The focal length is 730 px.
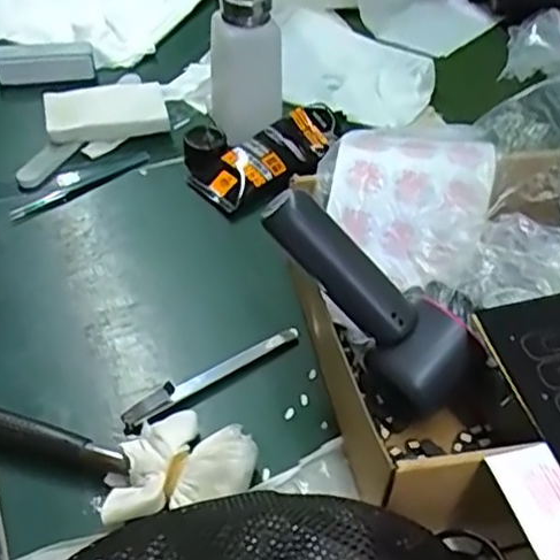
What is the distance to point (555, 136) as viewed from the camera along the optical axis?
480 mm

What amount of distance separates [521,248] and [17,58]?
0.507m

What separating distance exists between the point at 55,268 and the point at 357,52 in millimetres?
428

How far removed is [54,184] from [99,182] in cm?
4.1

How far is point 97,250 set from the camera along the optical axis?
54.0 centimetres

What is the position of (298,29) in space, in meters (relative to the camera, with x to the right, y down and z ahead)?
(0.020, -0.276, 0.819)

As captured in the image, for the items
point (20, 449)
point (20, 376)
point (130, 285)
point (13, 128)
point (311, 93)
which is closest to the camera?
point (20, 449)

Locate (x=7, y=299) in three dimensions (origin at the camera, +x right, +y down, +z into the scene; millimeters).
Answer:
(-193, 14, 518)

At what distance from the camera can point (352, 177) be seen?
1.645 ft

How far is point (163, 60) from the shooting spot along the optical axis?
790 mm

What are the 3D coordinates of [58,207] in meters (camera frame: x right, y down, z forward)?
(-0.172, -0.056, 0.571)

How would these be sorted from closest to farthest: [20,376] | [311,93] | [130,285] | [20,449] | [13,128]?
1. [20,449]
2. [20,376]
3. [130,285]
4. [13,128]
5. [311,93]

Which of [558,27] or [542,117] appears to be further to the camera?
[558,27]

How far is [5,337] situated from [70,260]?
0.075 metres

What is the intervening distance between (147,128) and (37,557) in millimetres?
382

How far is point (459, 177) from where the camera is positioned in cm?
50.3

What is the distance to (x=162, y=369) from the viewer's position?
1.518 ft

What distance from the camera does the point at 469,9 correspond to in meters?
0.897

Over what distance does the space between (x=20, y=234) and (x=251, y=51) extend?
0.782 feet

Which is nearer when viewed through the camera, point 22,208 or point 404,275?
point 404,275

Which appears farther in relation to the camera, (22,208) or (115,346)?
(22,208)

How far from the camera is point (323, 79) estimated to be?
743 mm

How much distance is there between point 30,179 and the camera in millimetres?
595
